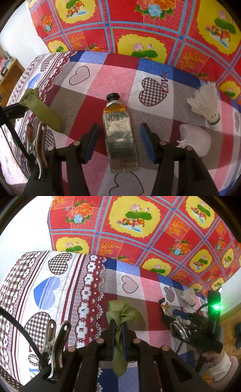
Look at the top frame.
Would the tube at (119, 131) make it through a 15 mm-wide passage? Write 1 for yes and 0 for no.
0
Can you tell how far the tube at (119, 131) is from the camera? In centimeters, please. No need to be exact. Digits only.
12
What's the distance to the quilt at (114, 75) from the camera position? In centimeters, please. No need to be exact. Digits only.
17
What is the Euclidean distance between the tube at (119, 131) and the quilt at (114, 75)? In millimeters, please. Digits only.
104
